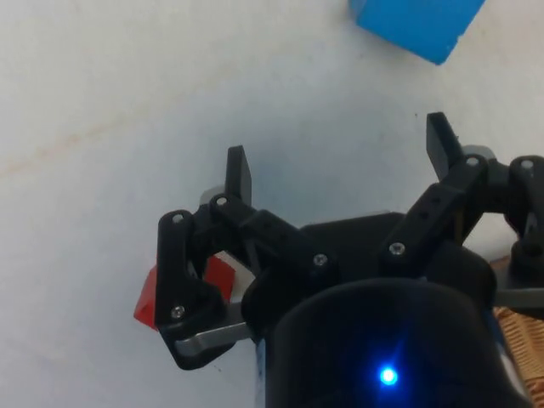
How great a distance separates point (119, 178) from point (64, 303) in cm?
14.2

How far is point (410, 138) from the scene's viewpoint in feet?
1.076

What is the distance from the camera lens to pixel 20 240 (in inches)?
15.52

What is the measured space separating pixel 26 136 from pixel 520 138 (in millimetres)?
315

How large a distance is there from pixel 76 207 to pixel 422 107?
0.246 metres

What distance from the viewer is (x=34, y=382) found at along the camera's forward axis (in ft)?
1.631

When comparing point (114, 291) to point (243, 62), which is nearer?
point (243, 62)

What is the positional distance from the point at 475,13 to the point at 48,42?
0.232 metres

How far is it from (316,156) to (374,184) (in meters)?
0.045

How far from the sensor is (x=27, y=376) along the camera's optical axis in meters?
0.492

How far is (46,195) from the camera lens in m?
0.368

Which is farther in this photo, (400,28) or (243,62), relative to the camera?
(243,62)

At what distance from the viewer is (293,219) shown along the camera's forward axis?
14.56 inches

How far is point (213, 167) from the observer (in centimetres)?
34.7

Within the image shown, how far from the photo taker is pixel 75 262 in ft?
1.326

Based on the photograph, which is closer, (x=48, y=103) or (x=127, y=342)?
(x=48, y=103)

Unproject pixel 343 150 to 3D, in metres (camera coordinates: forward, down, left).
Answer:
(0.335, -0.041, -0.046)

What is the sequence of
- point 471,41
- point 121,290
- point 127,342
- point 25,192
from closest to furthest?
point 471,41 < point 25,192 < point 121,290 < point 127,342

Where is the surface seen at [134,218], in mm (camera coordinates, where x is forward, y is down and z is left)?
(376, 4, 101)

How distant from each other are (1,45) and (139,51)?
0.082 meters

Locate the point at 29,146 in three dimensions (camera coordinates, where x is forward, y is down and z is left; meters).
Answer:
(0.345, -0.044, 0.162)

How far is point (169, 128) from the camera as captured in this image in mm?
332

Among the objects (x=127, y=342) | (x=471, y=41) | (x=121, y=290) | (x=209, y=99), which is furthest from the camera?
(x=127, y=342)
